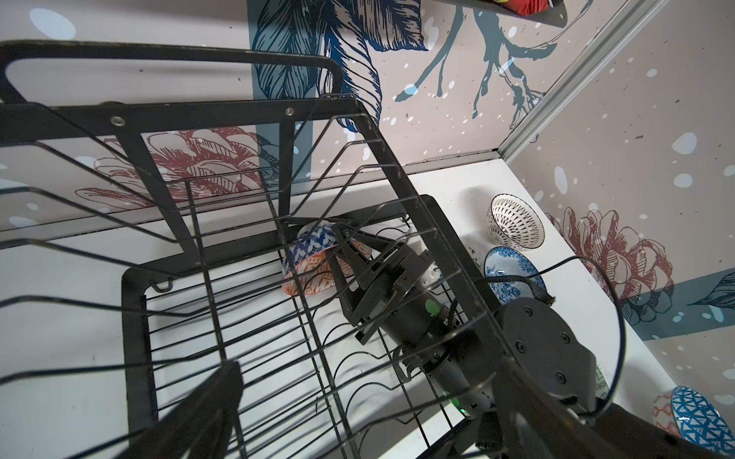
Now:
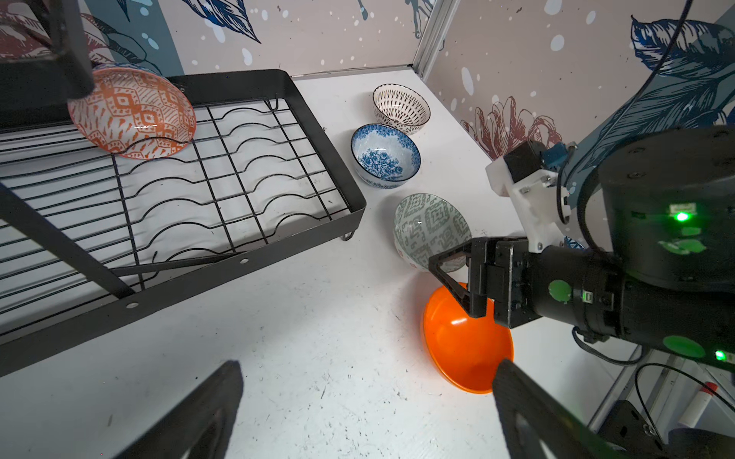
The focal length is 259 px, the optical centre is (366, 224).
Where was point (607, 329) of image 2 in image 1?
moved
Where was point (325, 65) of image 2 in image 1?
[426, 155]
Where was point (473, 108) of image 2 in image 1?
[564, 206]
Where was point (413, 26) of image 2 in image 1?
[511, 120]
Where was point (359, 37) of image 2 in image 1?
[462, 131]
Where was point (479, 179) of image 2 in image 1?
[581, 296]
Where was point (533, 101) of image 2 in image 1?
[642, 223]
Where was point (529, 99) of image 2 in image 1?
[636, 220]
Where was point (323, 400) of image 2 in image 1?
out of view
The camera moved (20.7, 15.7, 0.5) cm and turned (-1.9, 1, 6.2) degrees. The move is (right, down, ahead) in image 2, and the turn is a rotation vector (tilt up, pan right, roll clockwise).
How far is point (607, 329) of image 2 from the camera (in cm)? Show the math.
Same point in image 1: it moved, so can't triangulate
Depth by eye ≈ 17.3 cm
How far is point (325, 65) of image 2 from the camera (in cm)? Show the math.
Same point in image 1: (426, 155)
Lens distortion: small, but non-square pixels can throw off triangulation
Depth by eye ≈ 60.1 cm
